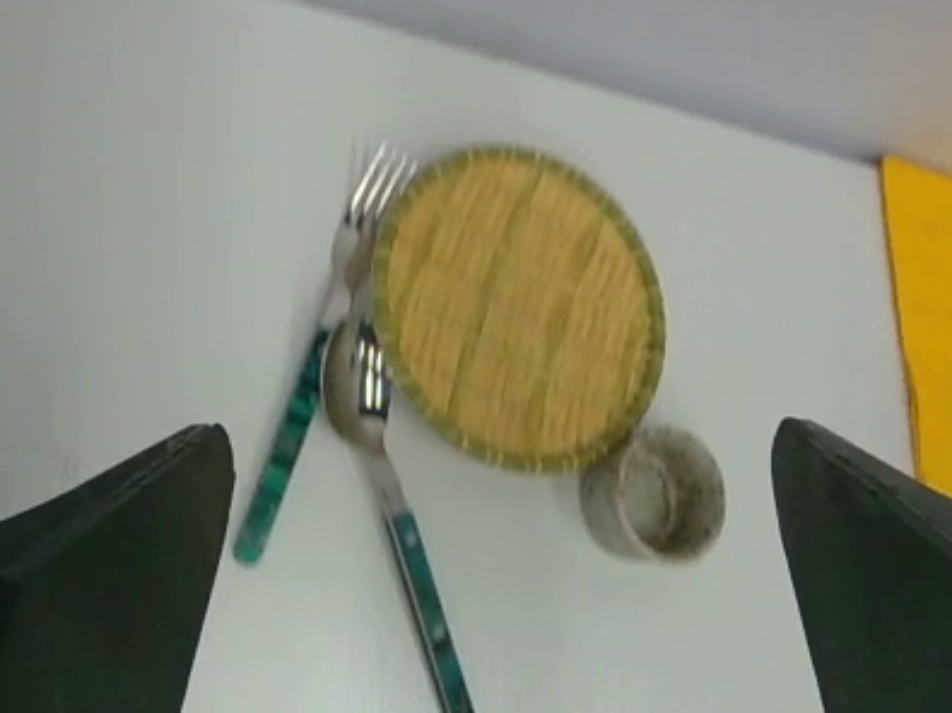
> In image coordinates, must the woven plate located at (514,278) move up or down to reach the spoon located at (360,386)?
down
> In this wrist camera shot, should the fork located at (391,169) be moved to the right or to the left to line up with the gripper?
right
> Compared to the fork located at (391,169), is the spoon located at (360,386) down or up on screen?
down
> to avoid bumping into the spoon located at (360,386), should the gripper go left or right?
right
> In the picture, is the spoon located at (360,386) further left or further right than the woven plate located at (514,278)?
left
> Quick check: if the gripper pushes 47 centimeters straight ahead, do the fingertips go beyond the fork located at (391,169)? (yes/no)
yes
